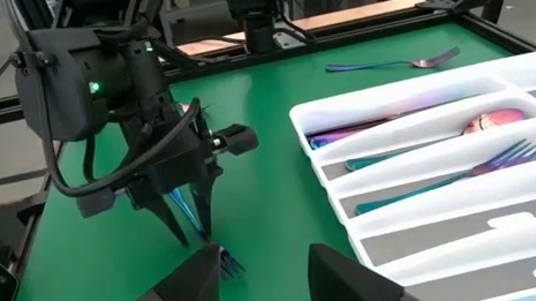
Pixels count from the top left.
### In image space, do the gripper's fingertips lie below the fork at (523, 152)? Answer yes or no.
yes

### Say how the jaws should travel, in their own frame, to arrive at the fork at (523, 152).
right 30.3 centimetres, down 4.5 centimetres, forward 29.0 centimetres

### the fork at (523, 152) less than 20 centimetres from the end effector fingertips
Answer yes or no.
no

